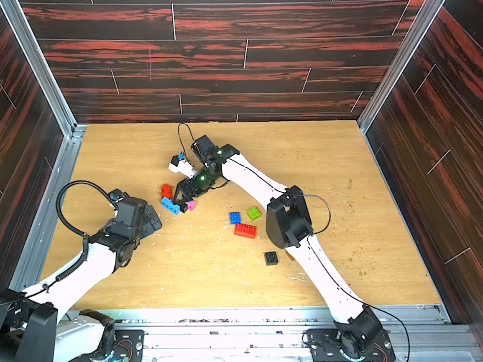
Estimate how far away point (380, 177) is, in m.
1.092
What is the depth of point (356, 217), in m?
0.974
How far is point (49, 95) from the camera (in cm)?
109.8
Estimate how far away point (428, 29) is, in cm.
90.8
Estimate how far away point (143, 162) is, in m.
1.117
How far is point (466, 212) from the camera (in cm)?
77.3
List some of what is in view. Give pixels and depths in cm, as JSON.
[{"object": "long red lego brick", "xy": [244, 230], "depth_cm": 93.1}]
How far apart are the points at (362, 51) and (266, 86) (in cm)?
31.9
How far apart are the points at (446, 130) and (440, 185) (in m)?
0.153
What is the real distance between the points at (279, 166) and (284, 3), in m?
0.534
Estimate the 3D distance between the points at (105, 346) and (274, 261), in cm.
48.3
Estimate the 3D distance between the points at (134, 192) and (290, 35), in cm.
70.1
